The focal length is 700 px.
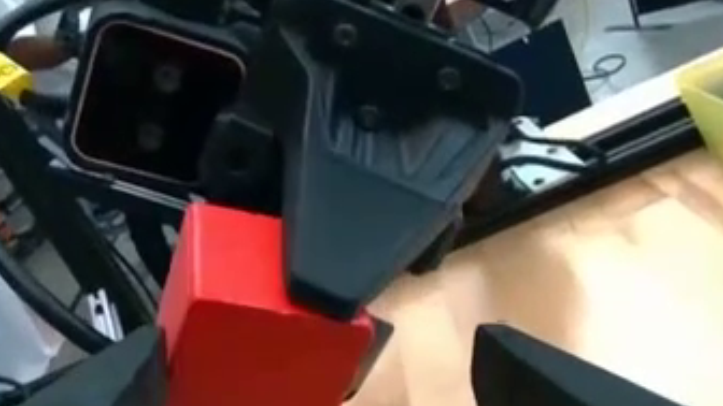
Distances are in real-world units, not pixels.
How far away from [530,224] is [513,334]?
571 mm

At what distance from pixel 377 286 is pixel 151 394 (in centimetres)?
4.3

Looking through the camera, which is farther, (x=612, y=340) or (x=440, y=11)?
(x=612, y=340)

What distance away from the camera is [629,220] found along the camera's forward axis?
593 mm

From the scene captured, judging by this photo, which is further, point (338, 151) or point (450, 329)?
point (450, 329)

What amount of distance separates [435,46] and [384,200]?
4.4 cm

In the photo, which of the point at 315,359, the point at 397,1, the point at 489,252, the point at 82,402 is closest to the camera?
the point at 82,402

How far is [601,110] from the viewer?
2.653ft

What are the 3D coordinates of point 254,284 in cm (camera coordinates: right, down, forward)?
(-1.7, 1.3, 11.1)

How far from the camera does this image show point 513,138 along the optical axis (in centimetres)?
75.4

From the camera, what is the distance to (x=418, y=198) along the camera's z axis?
0.138m

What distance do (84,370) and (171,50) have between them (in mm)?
134

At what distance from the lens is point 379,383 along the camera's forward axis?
0.534m

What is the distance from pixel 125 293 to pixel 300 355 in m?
0.602

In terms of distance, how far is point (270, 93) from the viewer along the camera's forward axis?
6.35 inches

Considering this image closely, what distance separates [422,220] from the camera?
13.4 cm

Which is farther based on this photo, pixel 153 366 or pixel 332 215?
pixel 332 215

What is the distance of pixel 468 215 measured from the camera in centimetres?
68.3

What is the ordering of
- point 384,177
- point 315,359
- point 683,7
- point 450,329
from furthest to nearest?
point 683,7
point 450,329
point 384,177
point 315,359

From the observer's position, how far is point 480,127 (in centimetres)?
16.3

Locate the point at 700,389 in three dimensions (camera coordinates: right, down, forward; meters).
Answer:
(0.182, 0.103, 0.404)

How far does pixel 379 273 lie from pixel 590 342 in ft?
1.299

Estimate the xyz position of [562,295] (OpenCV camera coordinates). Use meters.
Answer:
(0.146, 0.069, 0.541)
